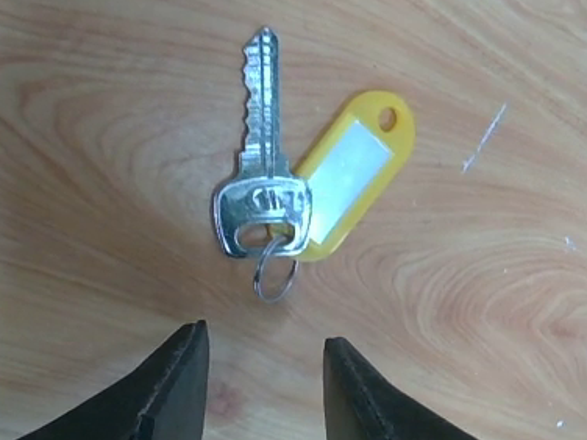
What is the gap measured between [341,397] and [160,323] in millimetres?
60

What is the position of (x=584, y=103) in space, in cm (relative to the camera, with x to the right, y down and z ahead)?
(8.8, -3.5, 19.1)

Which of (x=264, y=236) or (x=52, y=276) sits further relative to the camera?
(x=264, y=236)

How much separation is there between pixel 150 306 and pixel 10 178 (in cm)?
4.4

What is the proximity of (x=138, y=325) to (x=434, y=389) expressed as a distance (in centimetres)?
10.2

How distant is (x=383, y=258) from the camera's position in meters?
0.17

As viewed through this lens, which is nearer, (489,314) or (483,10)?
(483,10)

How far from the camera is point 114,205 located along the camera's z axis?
5.36 inches

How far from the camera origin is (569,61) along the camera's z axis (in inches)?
7.23

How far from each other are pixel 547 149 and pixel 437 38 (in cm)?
5.4

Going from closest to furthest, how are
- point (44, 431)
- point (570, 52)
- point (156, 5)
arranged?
point (44, 431) → point (156, 5) → point (570, 52)

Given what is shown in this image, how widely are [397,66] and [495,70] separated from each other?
3.2 centimetres

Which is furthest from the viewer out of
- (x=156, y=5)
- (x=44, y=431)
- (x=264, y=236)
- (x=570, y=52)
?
(x=570, y=52)

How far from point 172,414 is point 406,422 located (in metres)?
0.04

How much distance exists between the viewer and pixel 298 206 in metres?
0.15

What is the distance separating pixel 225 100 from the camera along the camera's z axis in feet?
0.47

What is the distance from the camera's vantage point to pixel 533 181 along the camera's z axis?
19.0 centimetres

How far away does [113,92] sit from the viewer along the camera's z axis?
0.13 metres

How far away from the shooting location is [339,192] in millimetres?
158

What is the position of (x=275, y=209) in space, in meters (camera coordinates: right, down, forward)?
(-0.005, -0.002, 0.151)

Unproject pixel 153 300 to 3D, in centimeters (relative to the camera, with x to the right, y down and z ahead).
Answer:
(-3.4, 2.0, 14.6)

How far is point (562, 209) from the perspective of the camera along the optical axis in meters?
0.20

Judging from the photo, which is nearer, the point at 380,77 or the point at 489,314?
the point at 380,77
